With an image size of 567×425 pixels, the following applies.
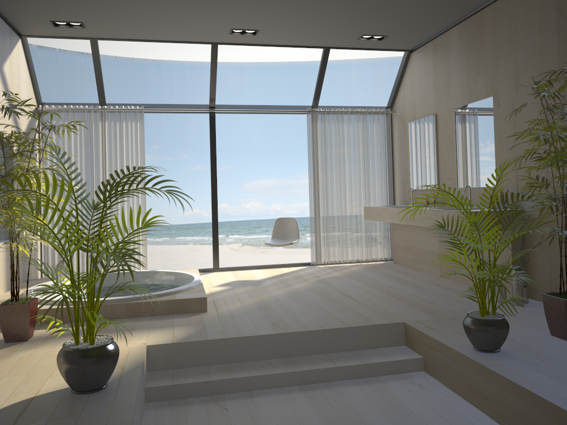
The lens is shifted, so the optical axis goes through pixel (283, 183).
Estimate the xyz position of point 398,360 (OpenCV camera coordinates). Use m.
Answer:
(0.78, 1.19, 3.30)

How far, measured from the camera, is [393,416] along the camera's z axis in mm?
2679

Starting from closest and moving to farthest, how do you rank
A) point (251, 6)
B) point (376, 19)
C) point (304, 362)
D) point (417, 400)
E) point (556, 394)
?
1. point (556, 394)
2. point (417, 400)
3. point (304, 362)
4. point (251, 6)
5. point (376, 19)

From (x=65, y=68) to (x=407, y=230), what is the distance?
12558mm

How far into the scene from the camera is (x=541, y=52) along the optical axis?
4051mm

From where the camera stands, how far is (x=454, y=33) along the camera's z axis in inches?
208

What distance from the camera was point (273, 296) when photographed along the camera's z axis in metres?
4.63

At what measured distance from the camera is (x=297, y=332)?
3431mm

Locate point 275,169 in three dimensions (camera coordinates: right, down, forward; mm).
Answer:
(-275, -481, 16772)

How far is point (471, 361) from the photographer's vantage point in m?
2.79

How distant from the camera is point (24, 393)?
2476 mm

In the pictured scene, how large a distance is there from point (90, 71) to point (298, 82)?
22.0 ft

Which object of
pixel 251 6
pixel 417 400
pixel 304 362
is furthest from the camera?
pixel 251 6

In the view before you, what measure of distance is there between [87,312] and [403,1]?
3870 millimetres

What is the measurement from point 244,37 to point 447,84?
233 cm

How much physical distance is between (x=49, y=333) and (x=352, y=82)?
14560 mm

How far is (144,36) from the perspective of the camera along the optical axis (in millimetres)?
5424

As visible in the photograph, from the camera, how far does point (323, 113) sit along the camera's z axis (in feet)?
21.6

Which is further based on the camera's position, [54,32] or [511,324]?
[54,32]

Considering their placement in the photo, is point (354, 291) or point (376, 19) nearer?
point (354, 291)

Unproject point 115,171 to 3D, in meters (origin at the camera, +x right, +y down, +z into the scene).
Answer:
(-0.94, -0.06, 2.75)

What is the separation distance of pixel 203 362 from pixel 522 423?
6.31 ft

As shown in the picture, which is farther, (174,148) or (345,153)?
(174,148)
